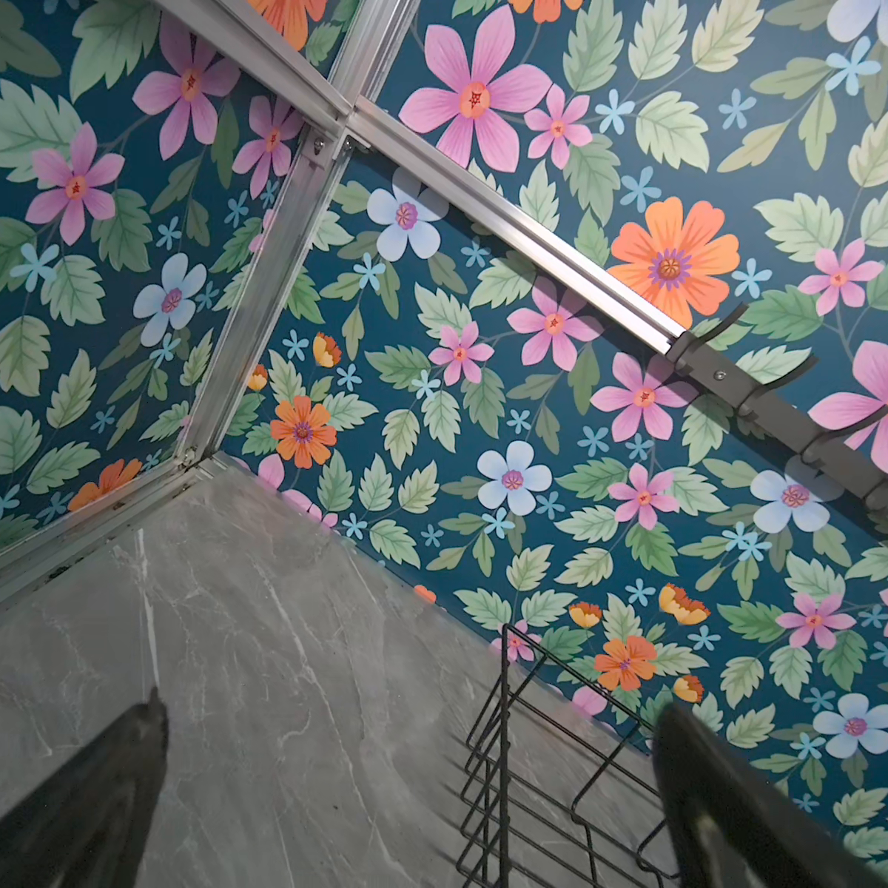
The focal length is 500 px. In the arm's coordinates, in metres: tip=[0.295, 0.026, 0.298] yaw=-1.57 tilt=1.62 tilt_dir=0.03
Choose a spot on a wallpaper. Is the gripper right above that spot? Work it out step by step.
Wallpaper: pixel (7, 189)
Where the gripper would land: below the picture
Offset right in the picture ≈ -0.238 m
Offset up in the picture ≈ 0.242 m
Picture right, in the arm's axes = (cos(yaw), sin(yaw)) = (cos(-1.57), sin(-1.57)) = (0.001, -1.000)
Picture up, in the arm's axes = (-sin(yaw), cos(yaw)) = (1.000, 0.001)
Move = offset right · picture right + offset up · picture up = -0.238 · (0.001, -1.000) + 0.242 · (1.000, 0.001) = (0.242, 0.238) m
Goal = tip + move = (0.295, 0.026) + (0.242, 0.238) = (0.537, 0.264) m
Length of the move = √(0.242² + 0.238²) = 0.339 m
Lined up (within 0.02 m)? 0.339 ≥ 0.02, so no
